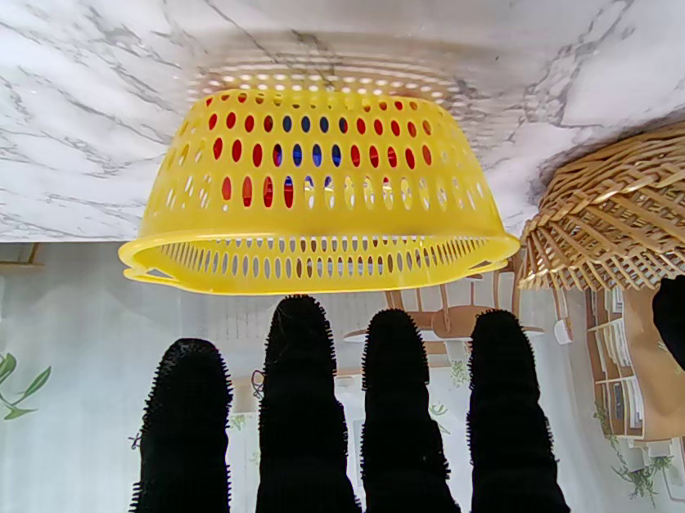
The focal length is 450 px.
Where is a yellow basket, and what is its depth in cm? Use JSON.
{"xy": [322, 196], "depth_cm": 15.4}
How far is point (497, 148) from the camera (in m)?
0.26
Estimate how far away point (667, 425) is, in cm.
96.2
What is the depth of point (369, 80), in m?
0.18
